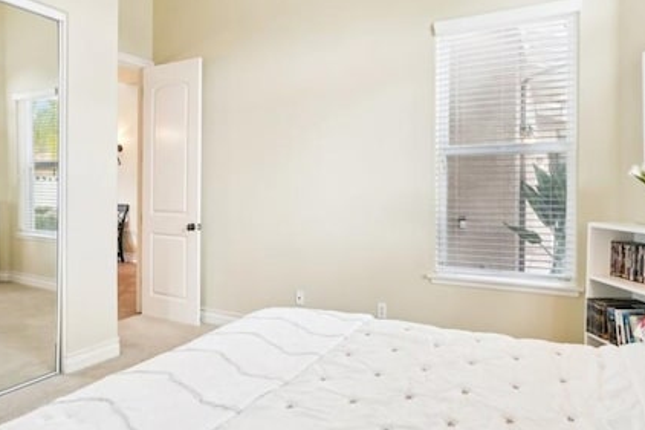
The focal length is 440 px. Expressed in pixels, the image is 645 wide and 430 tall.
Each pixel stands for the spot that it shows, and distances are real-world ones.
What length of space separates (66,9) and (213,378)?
103 inches

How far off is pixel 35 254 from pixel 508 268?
117 inches

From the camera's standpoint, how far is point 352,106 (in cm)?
322

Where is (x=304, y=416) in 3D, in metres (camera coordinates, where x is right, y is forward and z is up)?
(-0.04, 1.13, -0.50)

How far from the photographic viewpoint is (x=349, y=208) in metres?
3.28

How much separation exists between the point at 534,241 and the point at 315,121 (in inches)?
69.2

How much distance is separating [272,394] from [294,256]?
2265 millimetres

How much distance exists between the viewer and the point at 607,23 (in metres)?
2.50

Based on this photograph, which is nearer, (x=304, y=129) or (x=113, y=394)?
(x=113, y=394)

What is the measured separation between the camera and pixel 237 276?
3.78 metres

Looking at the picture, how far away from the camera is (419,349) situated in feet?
5.19

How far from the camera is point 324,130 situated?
334cm

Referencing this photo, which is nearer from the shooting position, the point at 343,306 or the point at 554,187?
the point at 554,187

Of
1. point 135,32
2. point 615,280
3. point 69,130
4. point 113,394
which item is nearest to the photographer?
point 113,394

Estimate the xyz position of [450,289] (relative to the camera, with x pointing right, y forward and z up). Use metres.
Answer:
(0.86, 2.97, -0.50)

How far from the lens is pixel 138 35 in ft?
13.0

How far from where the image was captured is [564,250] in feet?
8.87

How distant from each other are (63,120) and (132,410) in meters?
2.30

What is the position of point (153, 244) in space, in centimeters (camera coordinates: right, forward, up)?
(-155, 404, -26)

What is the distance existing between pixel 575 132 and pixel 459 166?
0.71 meters

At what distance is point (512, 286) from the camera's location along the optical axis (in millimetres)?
2778

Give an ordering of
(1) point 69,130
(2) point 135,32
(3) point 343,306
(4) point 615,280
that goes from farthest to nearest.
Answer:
(2) point 135,32, (3) point 343,306, (1) point 69,130, (4) point 615,280

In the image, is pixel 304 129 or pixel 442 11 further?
pixel 304 129
